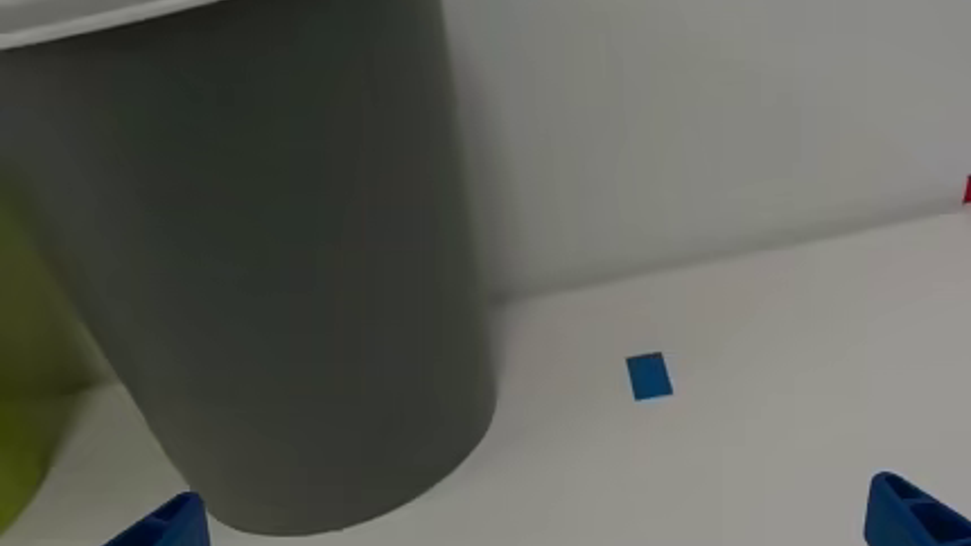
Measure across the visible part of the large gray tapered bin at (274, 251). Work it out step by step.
Real span ≈ 16.5 cm
Edges: (53, 269), (470, 207)
Apparent span = √((470 - 53)² + (269 - 207)²) = 422 px
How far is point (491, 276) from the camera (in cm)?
53.7
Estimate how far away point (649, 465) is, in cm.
38.6
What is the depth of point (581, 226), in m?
0.528
